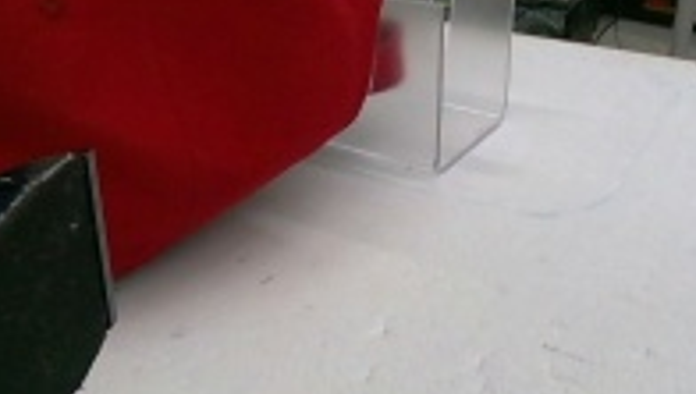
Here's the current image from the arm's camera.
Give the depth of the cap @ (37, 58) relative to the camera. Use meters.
0.189 meters
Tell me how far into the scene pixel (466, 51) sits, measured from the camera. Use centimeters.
32.3 centimeters
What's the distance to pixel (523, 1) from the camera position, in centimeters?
179.0 centimeters
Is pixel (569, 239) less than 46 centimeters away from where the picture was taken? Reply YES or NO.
YES
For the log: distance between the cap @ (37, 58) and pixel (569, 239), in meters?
0.168 meters
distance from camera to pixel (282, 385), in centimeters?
19.5 centimeters
